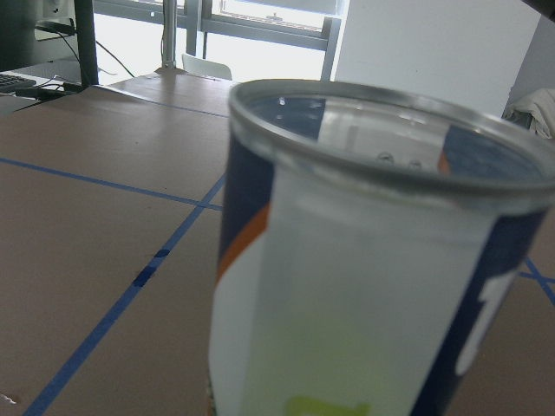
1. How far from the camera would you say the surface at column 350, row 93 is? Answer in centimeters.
I'd estimate 20.5 cm.
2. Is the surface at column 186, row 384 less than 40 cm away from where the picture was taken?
Yes
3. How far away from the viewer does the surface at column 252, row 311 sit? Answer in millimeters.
That's 125 mm.
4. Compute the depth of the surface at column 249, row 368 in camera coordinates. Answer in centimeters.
The depth is 12.9 cm.
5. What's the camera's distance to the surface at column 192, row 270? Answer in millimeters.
I'd estimate 376 mm.
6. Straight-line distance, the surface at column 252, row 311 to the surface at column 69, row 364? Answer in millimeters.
Just about 207 mm.
